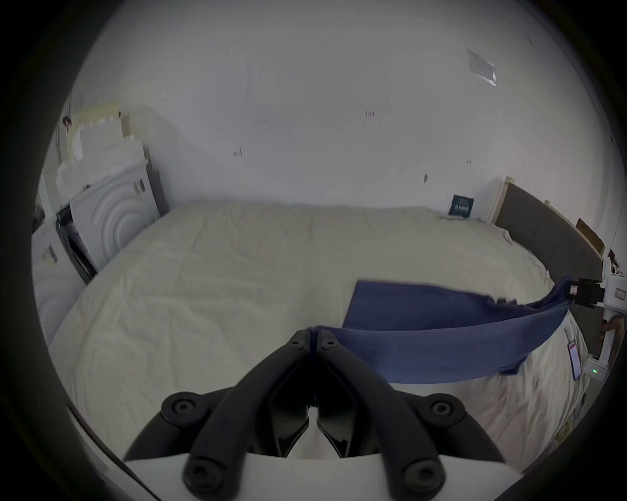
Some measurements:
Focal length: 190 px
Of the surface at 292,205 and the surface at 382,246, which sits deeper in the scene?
the surface at 292,205

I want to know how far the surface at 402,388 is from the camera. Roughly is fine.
approximately 9 inches

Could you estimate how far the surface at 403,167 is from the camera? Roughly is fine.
approximately 32 inches

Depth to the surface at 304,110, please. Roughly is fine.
approximately 27 inches

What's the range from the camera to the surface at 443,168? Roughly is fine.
approximately 30 inches

